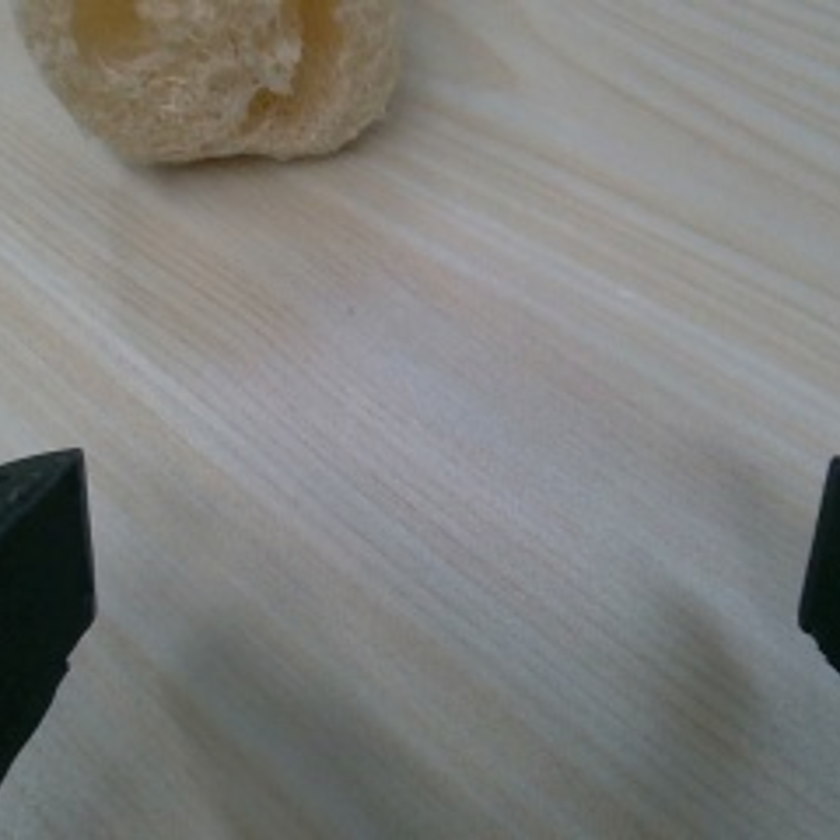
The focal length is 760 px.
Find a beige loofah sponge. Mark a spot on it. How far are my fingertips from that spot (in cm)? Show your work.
Where the fingertips would meet: pixel (430, 463), depth ≈ 11.2 cm
Beige loofah sponge: pixel (197, 78), depth ≈ 12.8 cm
Forward = object depth - fingertip depth = 12.8 - 11.2 = 1.6 cm
Right of the fingertips ≈ -3.8 cm
Down from the fingertips ≈ -6.4 cm
Distance = sqrt(forward^2 + right^2 + down^2) = sqrt(1.6^2 + (-3.8)^2 + (-6.4)^2) = 7.6 cm
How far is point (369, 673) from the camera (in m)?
0.11
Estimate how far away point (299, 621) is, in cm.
11.1
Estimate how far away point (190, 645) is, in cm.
10.9
